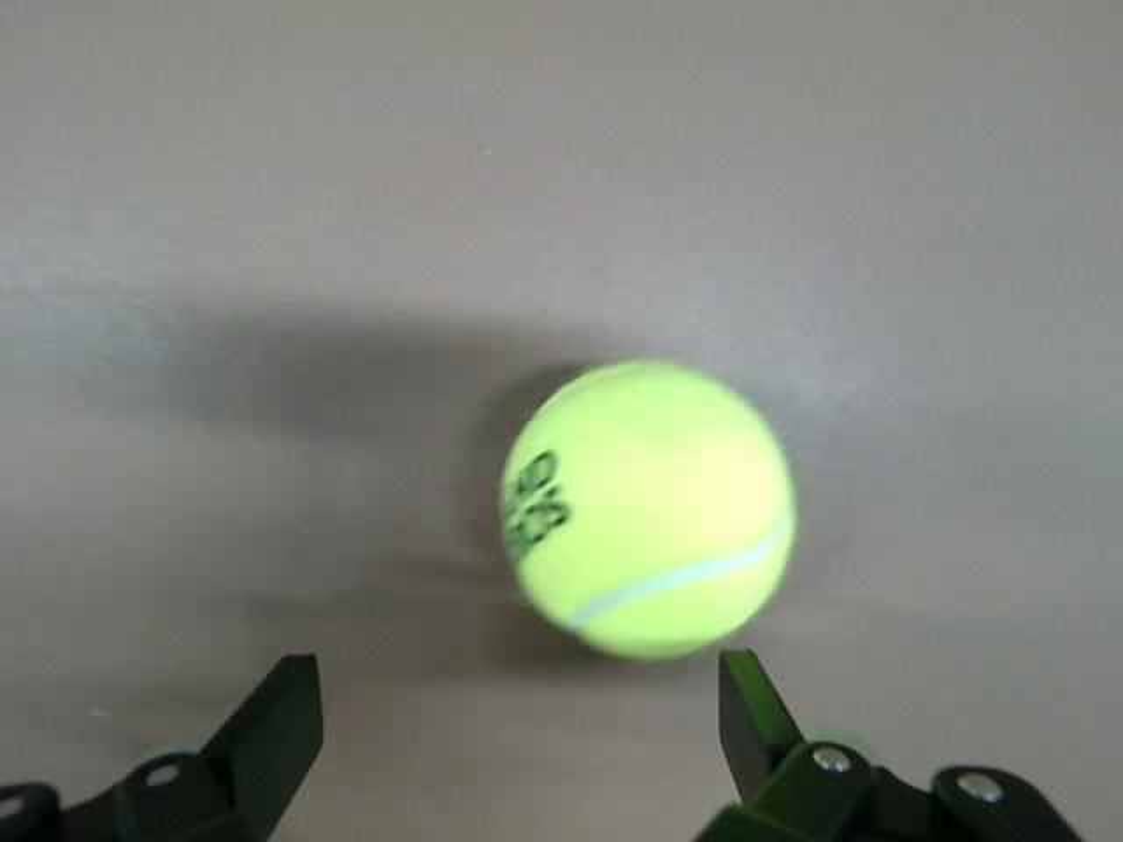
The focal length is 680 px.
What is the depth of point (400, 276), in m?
0.191
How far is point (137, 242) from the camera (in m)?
0.189
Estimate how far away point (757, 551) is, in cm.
14.1
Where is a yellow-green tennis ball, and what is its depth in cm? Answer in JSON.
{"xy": [650, 500], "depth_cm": 13.5}
